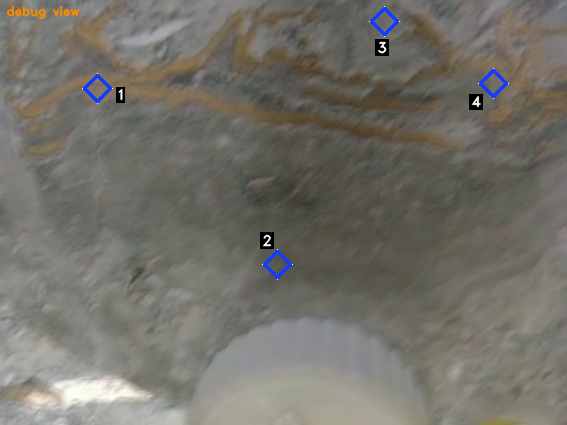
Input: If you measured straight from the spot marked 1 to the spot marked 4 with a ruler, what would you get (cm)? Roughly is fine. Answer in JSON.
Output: {"answer_cm": 6}
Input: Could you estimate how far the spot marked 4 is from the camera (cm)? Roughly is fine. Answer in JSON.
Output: {"answer_cm": 8}
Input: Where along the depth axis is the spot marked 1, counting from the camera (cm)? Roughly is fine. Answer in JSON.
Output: {"answer_cm": 9}
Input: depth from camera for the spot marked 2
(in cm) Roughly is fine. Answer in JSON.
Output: {"answer_cm": 9}
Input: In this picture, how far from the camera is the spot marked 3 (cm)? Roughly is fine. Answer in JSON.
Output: {"answer_cm": 8}
